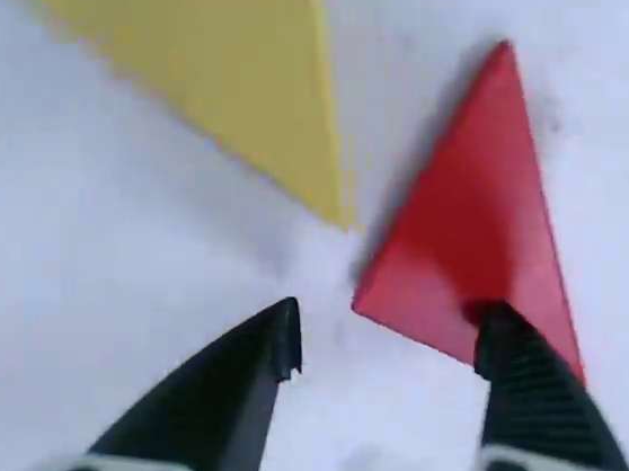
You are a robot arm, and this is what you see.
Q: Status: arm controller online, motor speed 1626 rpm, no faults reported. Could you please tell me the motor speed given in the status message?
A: 1626 rpm
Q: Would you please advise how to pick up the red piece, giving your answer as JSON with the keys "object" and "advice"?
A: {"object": "red piece", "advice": "Grip it gently by two opposite edges, away from the pointed tip, and lift it slowly."}
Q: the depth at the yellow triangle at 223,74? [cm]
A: 12.8
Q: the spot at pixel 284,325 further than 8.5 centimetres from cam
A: yes
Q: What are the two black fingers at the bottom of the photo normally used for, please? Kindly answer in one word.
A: Gripping
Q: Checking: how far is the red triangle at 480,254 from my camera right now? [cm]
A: 13.6
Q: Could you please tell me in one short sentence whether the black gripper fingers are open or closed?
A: The gripper fingers are open, with a gap between them.
